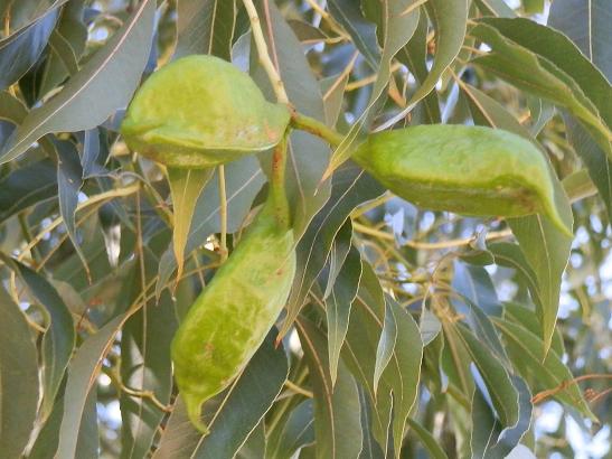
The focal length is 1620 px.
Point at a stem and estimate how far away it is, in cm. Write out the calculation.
Location: (223, 213)
Opposite edges: (222, 165), (223, 261)
Span in pixels = √((223 - 222)² + (261 - 165)²) = 96 px
Real span ≈ 2.7 cm
Depth = focal length × real span / span in pixels = 1620 × 2.7 / 96 = 45.6 cm
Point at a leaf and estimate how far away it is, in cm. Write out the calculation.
Location: (535, 227)
Opposite edges: (472, 89), (546, 350)
Span in pixels = √((546 - 472)² + (350 - 89)²) = 271 px
Real span ≈ 8.3 cm
Depth = focal length × real span / span in pixels = 1620 × 8.3 / 271 = 49.6 cm
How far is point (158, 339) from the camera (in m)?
0.60
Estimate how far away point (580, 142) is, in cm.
49.5
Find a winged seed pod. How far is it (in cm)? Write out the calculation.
Location: (234, 311)
Opposite edges: (187, 412), (281, 224)
Span in pixels = √((281 - 187)² + (412 - 224)²) = 210 px
Real span ≈ 5.1 cm
Depth = focal length × real span / span in pixels = 1620 × 5.1 / 210 = 39.3 cm
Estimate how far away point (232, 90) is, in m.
0.38
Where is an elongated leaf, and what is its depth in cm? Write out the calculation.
Location: (326, 233)
Opposite edges: (281, 334), (359, 170)
Span in pixels = √((359 - 281)² + (334 - 170)²) = 182 px
Real span ≈ 5.1 cm
Depth = focal length × real span / span in pixels = 1620 × 5.1 / 182 = 45.4 cm
